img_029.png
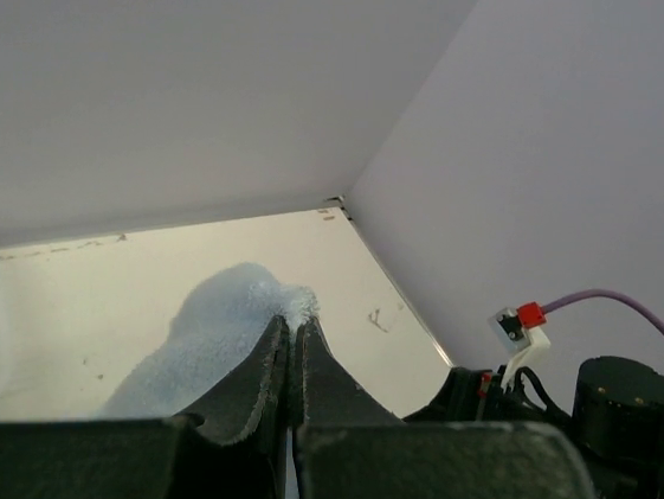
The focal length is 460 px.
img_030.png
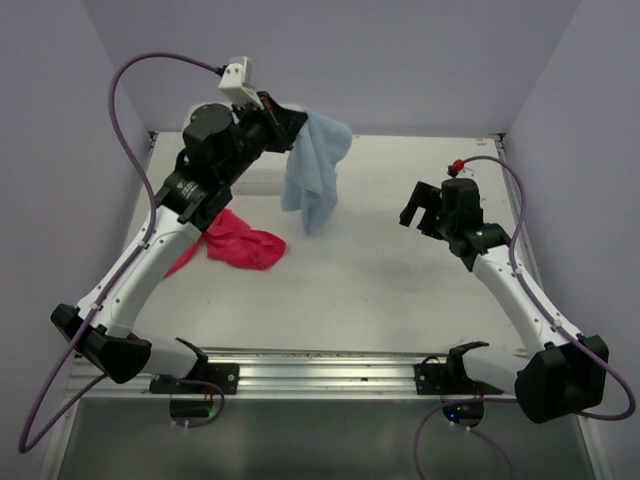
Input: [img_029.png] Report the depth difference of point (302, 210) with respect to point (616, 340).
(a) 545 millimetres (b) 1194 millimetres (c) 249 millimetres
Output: c
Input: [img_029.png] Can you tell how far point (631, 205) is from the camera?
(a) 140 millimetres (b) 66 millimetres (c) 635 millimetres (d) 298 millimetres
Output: c
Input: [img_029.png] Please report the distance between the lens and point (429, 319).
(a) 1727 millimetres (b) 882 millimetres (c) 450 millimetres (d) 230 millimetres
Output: b
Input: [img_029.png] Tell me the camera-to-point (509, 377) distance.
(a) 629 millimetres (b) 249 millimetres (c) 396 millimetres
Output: c
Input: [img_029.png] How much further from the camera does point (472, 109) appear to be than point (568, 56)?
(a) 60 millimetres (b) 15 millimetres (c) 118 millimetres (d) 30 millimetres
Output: c
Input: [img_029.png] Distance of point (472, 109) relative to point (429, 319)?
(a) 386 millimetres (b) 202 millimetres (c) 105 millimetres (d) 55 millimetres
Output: a
